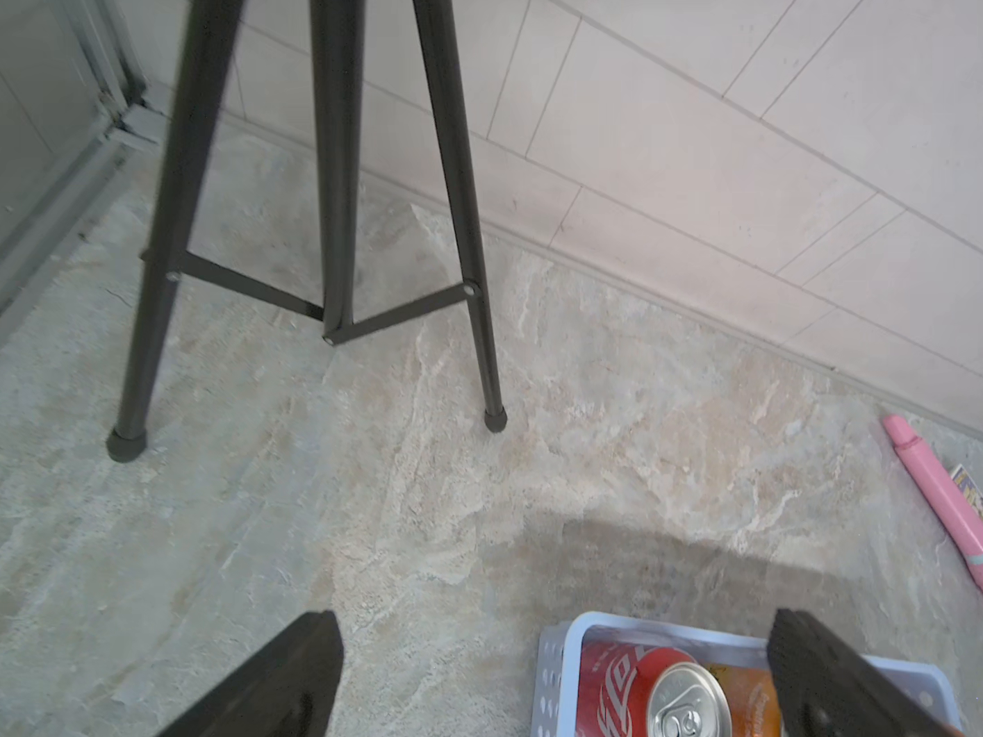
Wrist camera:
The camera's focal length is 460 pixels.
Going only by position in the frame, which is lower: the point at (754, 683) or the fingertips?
The point at (754, 683) is lower in the frame.
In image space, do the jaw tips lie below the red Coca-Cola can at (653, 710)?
No.
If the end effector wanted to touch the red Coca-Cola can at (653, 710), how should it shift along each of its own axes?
49 mm right, 167 mm down and 74 mm forward from the fingertips.
